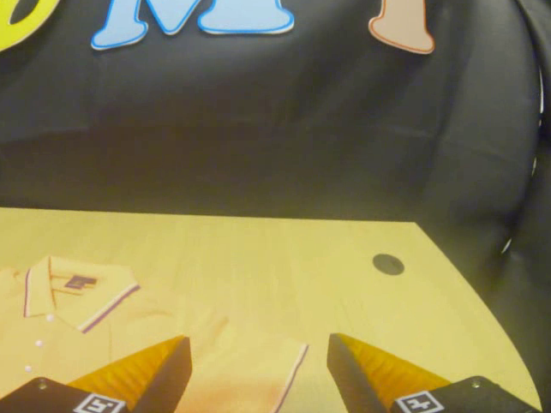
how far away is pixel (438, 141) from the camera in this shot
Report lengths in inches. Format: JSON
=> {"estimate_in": 17.7}
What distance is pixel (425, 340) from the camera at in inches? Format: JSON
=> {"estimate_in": 9.9}
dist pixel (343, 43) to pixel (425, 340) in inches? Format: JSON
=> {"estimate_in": 19.5}
